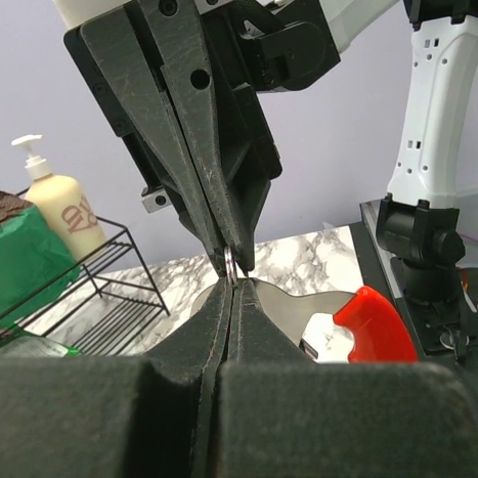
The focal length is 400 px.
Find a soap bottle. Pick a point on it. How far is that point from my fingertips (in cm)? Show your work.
Where the fingertips would meet: at (236, 287), depth: about 14.9 cm
Soap bottle: at (58, 197), depth: about 54.7 cm
Forward = object depth - fingertip depth = 54.7 - 14.9 = 39.8 cm
Right of the fingertips: about -26.0 cm
Down from the fingertips: about -7.4 cm
Total distance = sqrt(forward^2 + right^2 + down^2) = sqrt(39.8^2 + (-26.0)^2 + (-7.4)^2) = 48.1 cm
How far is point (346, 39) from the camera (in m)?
0.311
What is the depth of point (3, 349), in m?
0.502
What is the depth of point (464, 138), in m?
0.706
